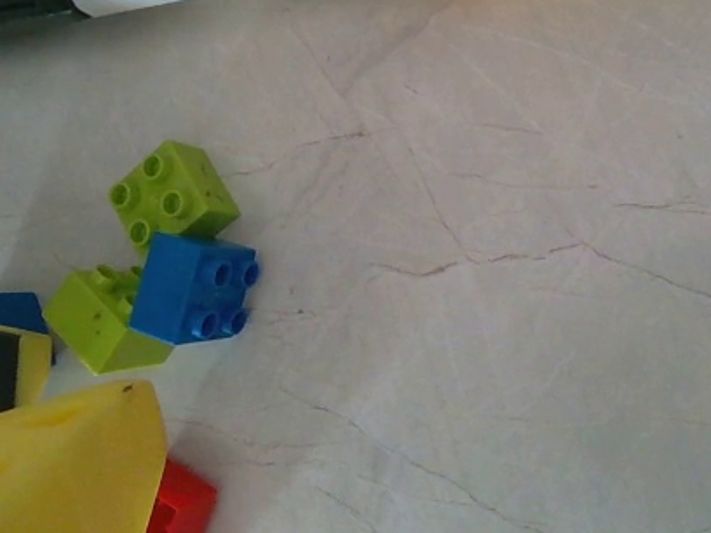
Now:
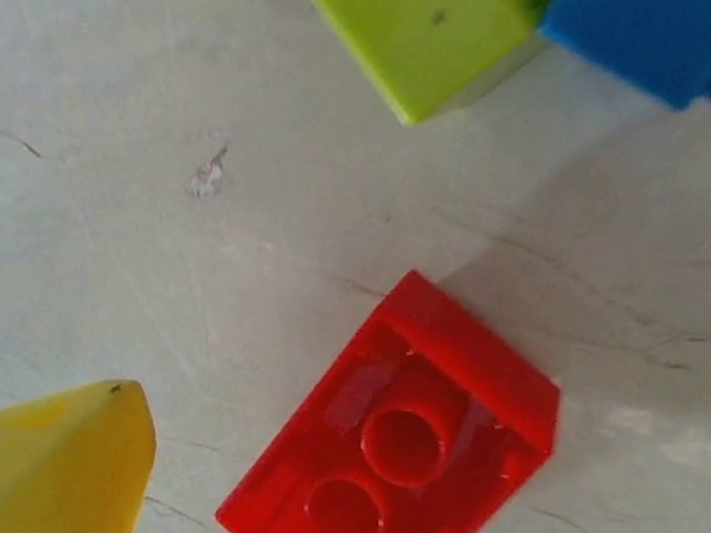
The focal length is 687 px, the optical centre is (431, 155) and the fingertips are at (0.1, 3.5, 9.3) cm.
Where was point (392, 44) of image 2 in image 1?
[84, 343]
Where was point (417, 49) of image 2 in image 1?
[92, 344]
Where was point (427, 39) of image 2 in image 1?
[95, 340]
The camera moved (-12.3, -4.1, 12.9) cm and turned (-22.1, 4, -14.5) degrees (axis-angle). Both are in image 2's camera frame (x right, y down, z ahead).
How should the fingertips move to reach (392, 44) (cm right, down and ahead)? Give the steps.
In image 1: (84, 343)
Lens distortion: small
Without the rotation = (84, 343) rotated by (22.1, -4, 14.5) degrees = (20, -24)
Parallax in x = 20 − 392 = -372 px
Pixels from centre = 20 − 431 = -411 px
Depth = (focal length × move right − pixels from centre × move ahead) / parallax = (687 × (-12.3) − (-411) × 12.9) / (-372) = (-8450.1 − (-5301.9)) / (-372) = -3148.2 / (-372) = 8.5 cm
Right of the camera = (x − centre x) × depth / focal length = (392 − 431) × 8.5 / 687 = -0.5 cm
Down from the camera = (y − centre y) × depth / focal length = (44 − 155) × 8.5 / 687 = -1.4 cm
Offset = (right, down, depth) − fingertips = (-0.5, -1.4, 8.5) − (0.1, 3.5, 9.3) = (-0.6, -4.9, -0.8) cm
Would the fingertips close on that exact spot? no
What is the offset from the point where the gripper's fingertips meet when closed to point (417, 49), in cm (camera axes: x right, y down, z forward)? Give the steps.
In image 1: (92, 344)
Lens distortion: small
Without the rotation = (92, 344) rotated by (22.1, -4, 14.5) degrees = (29, -21)
Parallax in x = 29 − 417 = -388 px
Pixels from centre = 29 − 431 = -402 px
Depth = (focal length × move right − pixels from centre × move ahead) / parallax = (687 × (-12.3) − (-402) × 12.9) / (-388) = (-8450.1 − (-5185.8)) / (-388) = -3264.3 / (-388) = 8.4 cm
Right of the camera = (x − centre x) × depth / focal length = (417 − 431) × 8.4 / 687 = -0.2 cm
Down from the camera = (y − centre y) × depth / focal length = (49 − 155) × 8.4 / 687 = -1.3 cm
Offset = (right, down, depth) − fingertips = (-0.2, -1.3, 8.4) − (0.1, 3.5, 9.3) = (-0.3, -4.8, -0.9) cm
Would the fingertips close on that exact spot? no
